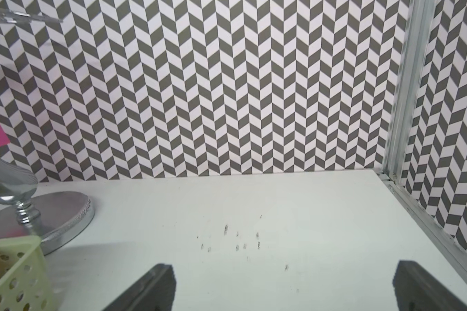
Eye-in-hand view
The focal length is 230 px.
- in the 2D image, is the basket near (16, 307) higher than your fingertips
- No.
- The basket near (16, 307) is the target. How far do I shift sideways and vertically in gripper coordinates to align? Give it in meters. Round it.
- You'd move 0.22 m left and 0.13 m down.
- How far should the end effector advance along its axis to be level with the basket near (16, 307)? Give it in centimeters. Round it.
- About 5 cm along the axis.
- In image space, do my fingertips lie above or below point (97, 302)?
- In the frame, the fingertips are above point (97, 302).
